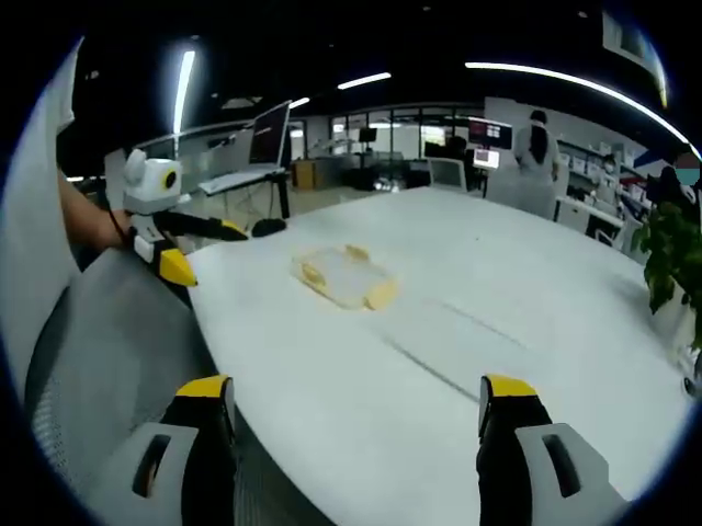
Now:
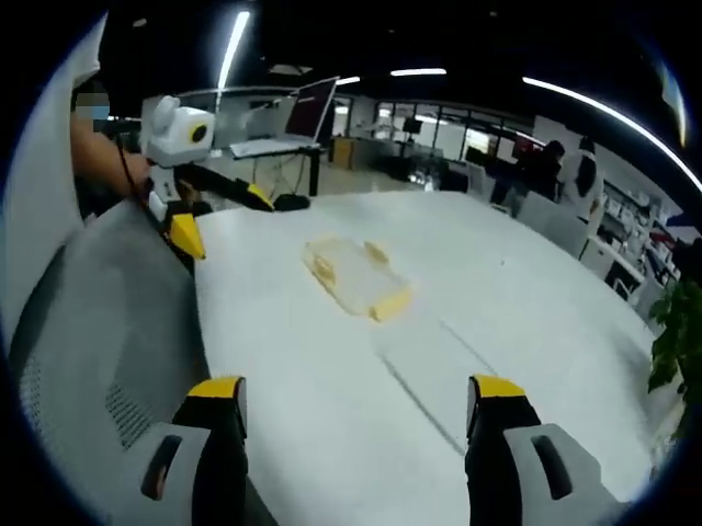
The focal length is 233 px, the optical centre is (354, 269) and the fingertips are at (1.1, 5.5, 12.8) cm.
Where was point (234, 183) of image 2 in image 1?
[208, 222]
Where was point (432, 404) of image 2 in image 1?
[441, 367]
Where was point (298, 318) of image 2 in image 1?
[298, 321]
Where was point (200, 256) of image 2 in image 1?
[192, 284]
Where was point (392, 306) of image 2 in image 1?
[383, 294]
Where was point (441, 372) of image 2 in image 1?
[443, 340]
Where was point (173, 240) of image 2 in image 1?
[164, 276]
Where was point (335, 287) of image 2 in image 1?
[325, 288]
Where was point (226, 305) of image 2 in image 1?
[224, 323]
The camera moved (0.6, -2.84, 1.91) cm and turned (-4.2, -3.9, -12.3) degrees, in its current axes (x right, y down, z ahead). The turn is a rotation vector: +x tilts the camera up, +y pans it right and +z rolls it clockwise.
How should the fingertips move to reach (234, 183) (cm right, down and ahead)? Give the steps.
Same point in image 1: (208, 222)
Lens distortion: too large to triangulate
Estimated depth ≈ 24.9 cm
Right of the camera ≈ -15.1 cm
Down from the camera ≈ -10.7 cm
Offset = (right, down, depth) - fingertips = (-15.1, -10.7, 24.9) - (1.1, 5.5, 12.8) = (-16.2, -16.2, 12.1) cm
If I closed now, would that point be between the fingertips? no
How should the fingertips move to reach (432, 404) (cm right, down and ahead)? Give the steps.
Same point in image 1: (441, 367)
Lens distortion: too large to triangulate
Estimated depth ≈ 19.5 cm
Right of the camera ≈ 7.8 cm
Down from the camera ≈ 13.6 cm
Offset = (right, down, depth) - fingertips = (7.8, 13.6, 19.5) - (1.1, 5.5, 12.8) = (6.7, 8.1, 6.7) cm
If I closed now, would that point be between the fingertips? no
